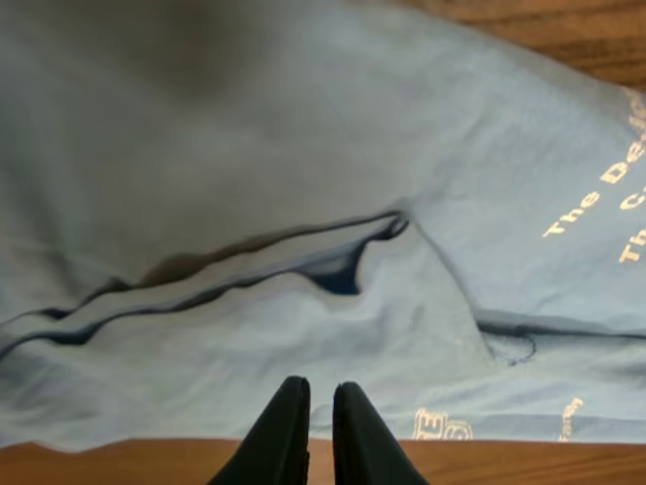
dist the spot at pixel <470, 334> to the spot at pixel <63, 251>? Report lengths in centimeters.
16.3 centimeters
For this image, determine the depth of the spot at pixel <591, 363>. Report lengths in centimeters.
21.7 centimeters
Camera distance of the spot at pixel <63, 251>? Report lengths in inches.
5.8 inches
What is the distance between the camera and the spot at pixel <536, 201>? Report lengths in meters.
0.154 meters
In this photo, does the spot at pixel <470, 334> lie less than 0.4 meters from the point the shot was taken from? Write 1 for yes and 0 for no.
1
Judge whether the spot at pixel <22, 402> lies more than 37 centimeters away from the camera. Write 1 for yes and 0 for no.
0
